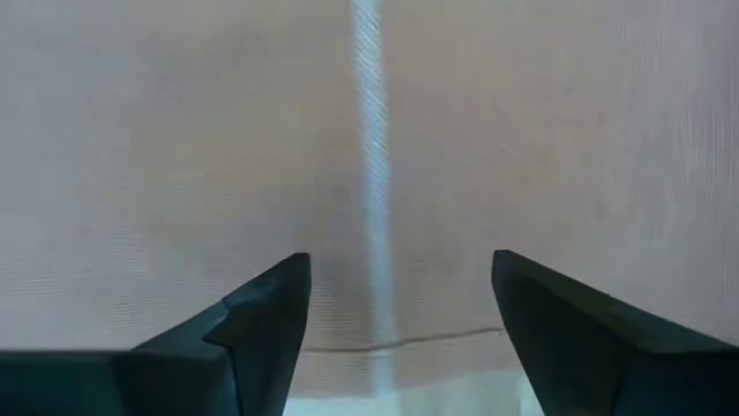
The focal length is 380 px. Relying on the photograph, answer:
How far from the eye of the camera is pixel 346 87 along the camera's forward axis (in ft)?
0.35

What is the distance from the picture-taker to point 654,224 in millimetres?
124

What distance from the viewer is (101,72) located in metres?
0.10

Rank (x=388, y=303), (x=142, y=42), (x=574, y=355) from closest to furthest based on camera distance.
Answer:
(x=574, y=355), (x=142, y=42), (x=388, y=303)

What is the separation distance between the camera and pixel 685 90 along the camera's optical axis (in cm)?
11.4

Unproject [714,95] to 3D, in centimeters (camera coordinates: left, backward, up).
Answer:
(-10.7, -11.5, 3.5)

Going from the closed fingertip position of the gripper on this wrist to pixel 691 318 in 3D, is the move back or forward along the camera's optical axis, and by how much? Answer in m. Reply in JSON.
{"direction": "forward", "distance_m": 0.024}

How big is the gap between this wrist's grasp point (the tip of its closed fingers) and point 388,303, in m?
0.02

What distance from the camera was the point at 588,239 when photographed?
12.3cm

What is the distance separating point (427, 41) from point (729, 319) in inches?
5.76

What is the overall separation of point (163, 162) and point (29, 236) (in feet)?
0.15

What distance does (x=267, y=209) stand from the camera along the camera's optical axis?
0.369 feet

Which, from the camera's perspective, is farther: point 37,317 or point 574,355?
point 37,317

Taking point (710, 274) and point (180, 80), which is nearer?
point (180, 80)

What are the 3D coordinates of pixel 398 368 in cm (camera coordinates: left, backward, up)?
(-1.1, -12.8, -5.5)

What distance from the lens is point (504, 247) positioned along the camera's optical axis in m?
0.12

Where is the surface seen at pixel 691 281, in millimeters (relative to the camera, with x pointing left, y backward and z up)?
(-113, -130, -26)

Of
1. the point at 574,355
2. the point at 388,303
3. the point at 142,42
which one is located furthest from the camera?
the point at 388,303

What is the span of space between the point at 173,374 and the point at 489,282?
102mm

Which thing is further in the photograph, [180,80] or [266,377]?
[180,80]

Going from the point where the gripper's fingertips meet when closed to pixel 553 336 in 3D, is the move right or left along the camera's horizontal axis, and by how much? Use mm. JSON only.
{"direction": "right", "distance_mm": 28}

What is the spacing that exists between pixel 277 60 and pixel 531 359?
0.10 meters

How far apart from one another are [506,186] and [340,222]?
0.05 m

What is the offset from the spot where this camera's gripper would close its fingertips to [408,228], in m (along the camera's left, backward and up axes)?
(-0.002, -0.008, 0.012)

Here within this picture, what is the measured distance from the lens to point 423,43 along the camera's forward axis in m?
0.10

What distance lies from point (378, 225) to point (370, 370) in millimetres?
51

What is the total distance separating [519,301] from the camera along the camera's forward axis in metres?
0.09
